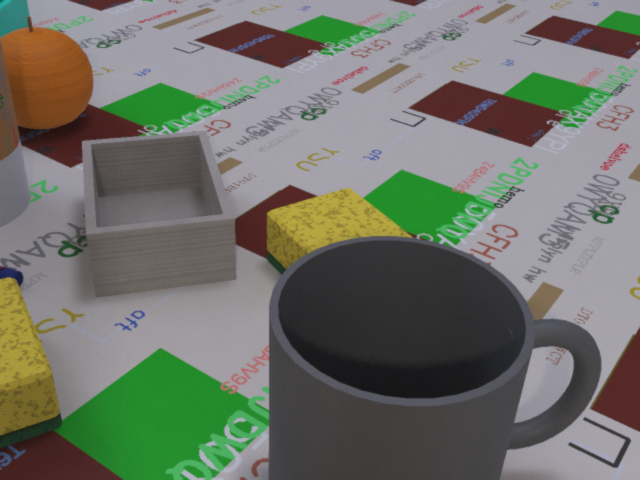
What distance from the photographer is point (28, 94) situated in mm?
522

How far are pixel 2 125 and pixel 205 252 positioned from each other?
0.456 feet

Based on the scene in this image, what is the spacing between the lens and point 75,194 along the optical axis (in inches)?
19.39

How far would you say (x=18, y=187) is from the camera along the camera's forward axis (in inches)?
18.26

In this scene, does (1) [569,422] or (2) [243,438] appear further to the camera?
(2) [243,438]

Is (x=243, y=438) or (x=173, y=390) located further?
(x=173, y=390)

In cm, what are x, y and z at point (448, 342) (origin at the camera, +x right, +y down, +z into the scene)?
(5.2, 4.1, 31.7)

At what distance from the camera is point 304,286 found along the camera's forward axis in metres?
0.293

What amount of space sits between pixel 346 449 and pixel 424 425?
0.027 meters

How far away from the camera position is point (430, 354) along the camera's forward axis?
1.069 feet

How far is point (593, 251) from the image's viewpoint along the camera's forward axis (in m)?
0.462

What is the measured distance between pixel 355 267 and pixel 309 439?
0.076 meters

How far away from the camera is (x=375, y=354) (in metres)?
0.333

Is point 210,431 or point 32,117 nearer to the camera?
point 210,431

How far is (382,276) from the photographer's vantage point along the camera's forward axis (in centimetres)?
31.0

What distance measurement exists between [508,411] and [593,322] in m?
0.176

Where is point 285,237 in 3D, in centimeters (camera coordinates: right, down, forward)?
(-1.8, -0.1, 41.2)

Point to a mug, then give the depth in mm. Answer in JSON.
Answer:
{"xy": [409, 349], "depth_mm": 329}
